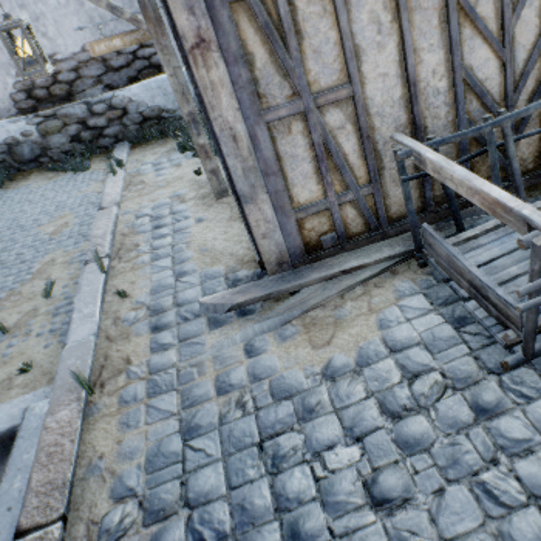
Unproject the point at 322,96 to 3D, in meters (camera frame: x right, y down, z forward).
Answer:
(0.42, -1.37, 3.74)

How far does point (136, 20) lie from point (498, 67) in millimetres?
3685

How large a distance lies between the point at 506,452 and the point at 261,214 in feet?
8.30

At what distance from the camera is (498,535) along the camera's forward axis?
237cm

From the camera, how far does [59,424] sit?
12.8 ft

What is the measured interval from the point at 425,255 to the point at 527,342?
1.31 metres

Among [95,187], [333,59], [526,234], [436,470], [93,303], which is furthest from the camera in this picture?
[95,187]

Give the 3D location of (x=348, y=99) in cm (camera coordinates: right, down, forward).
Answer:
(64, -138, 381)

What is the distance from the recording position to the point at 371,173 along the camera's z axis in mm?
4152

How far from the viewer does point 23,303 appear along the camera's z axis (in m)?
5.65

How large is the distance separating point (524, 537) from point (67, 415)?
3.12 metres

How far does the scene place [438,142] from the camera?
361 centimetres

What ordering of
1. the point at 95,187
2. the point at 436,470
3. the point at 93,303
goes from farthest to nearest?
the point at 95,187 > the point at 93,303 > the point at 436,470

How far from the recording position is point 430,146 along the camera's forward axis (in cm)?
360

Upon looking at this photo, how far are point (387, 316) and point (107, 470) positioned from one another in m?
2.16

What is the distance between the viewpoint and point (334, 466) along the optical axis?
2955 mm

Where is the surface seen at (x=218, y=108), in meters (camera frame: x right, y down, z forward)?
(-0.36, -1.21, 3.67)

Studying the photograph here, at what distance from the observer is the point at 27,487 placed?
3527 millimetres

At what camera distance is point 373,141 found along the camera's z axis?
4032mm

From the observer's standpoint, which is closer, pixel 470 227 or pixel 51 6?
pixel 470 227

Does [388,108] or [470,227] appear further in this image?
[470,227]

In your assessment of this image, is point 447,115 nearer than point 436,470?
No

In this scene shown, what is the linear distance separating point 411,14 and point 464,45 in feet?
1.80
